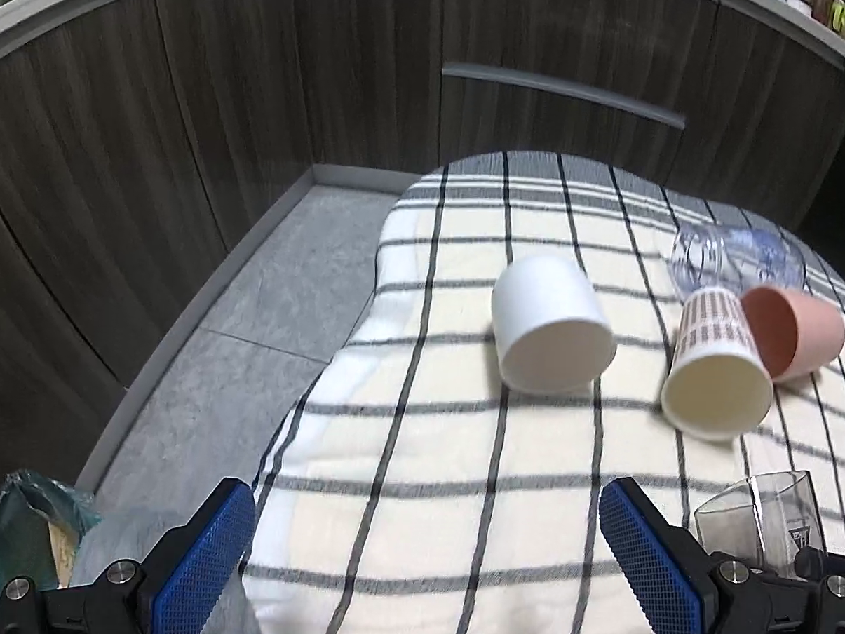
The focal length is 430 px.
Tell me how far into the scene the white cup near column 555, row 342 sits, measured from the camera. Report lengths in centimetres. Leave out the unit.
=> 22.1
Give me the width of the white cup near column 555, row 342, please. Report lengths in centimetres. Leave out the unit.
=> 6.1
